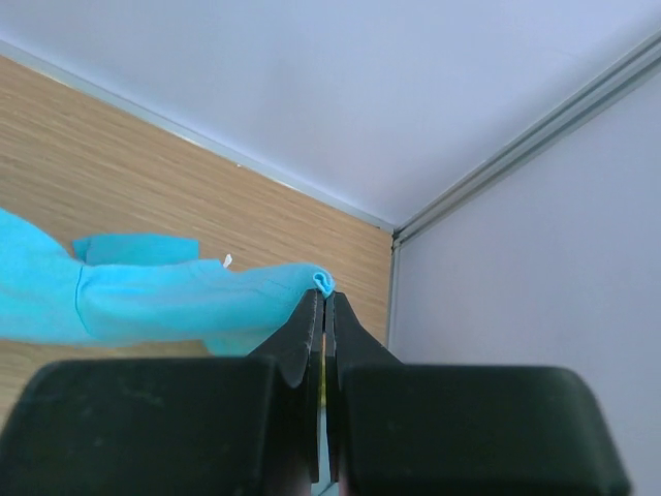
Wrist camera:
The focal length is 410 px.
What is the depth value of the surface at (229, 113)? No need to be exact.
About 0.67 m.
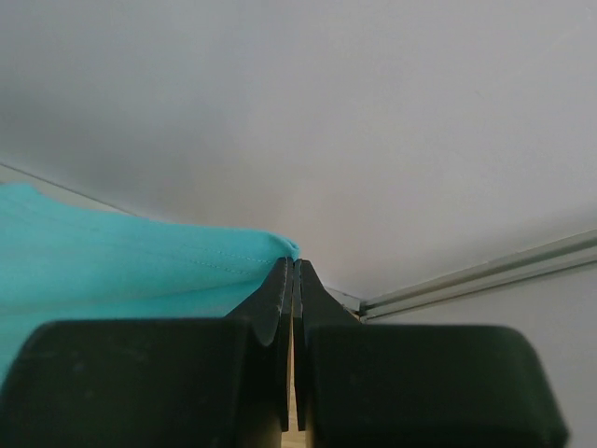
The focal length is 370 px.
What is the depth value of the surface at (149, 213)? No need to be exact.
About 0.50 m.
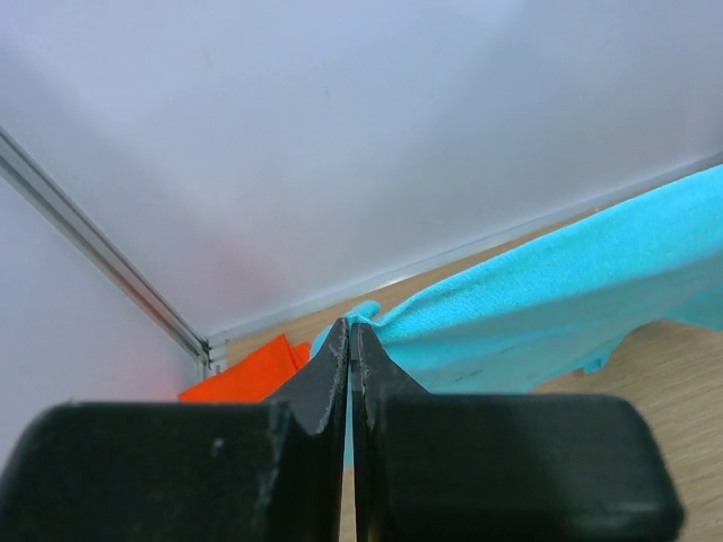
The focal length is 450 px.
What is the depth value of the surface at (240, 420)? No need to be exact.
About 0.03 m.
